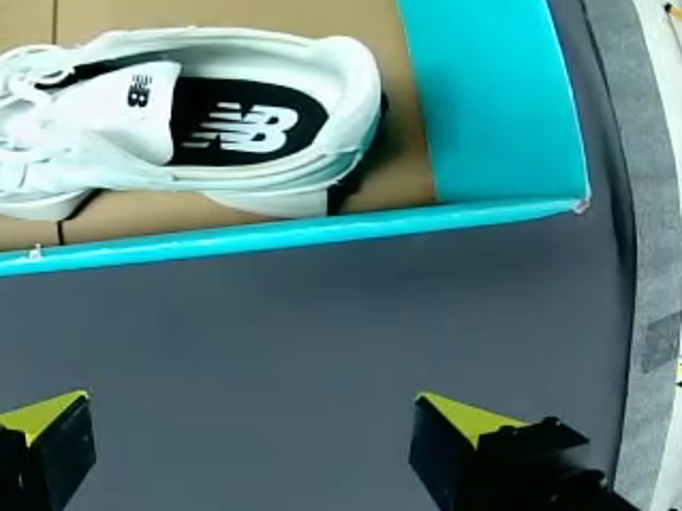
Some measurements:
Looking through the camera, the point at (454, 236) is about 31 cm away.
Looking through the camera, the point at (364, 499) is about 31 cm away.
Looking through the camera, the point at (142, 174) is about 18 cm away.
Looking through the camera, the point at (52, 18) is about 25 cm away.
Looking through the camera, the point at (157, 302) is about 27 cm away.
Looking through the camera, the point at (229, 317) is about 28 cm away.
